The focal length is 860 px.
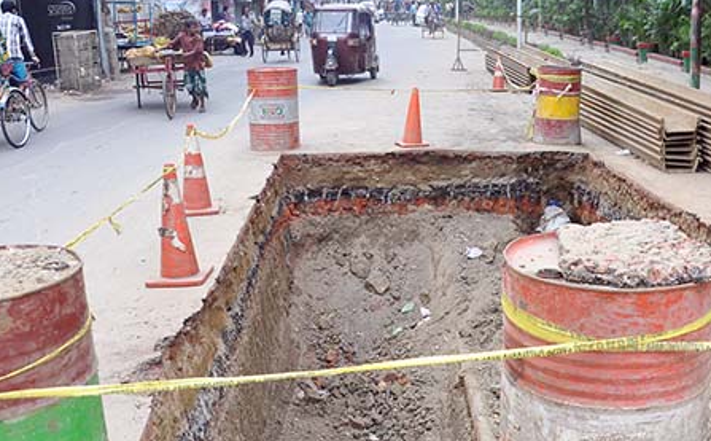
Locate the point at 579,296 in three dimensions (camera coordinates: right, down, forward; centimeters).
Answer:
(63, 22, 238)

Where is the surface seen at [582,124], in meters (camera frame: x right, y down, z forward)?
(3.31, -1.39, 12.30)

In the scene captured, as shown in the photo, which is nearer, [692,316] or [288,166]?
[692,316]

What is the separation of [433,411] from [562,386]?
4.41 meters

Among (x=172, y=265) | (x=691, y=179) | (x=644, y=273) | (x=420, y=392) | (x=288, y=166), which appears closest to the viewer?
(x=644, y=273)

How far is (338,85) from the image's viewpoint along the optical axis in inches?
779

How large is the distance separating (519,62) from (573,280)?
17.8 m

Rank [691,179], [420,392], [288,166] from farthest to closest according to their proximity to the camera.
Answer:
1. [288,166]
2. [691,179]
3. [420,392]

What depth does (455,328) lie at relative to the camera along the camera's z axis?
25.4ft

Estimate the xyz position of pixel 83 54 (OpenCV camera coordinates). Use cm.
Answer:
(-602, -367, 1981)

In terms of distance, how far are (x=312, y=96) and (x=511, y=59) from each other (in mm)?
5832

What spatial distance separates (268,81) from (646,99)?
190 inches

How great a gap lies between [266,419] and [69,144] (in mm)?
7539

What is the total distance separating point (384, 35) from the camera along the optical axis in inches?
1895

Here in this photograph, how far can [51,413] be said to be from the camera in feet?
8.72

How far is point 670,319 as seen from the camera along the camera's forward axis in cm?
236

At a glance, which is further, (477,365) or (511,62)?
(511,62)

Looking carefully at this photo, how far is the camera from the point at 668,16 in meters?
21.8

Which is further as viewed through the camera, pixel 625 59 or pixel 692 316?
pixel 625 59

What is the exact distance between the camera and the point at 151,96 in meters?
19.0

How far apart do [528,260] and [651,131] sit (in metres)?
7.47

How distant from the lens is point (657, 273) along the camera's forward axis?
236 centimetres

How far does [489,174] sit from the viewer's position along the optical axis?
410 inches
